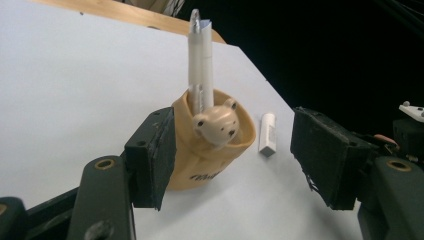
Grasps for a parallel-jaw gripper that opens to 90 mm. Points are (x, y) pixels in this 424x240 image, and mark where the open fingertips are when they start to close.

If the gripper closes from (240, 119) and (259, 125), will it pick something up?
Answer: No

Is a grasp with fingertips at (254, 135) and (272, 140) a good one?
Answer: Yes

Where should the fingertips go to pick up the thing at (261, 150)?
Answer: [[248, 124], [279, 145]]

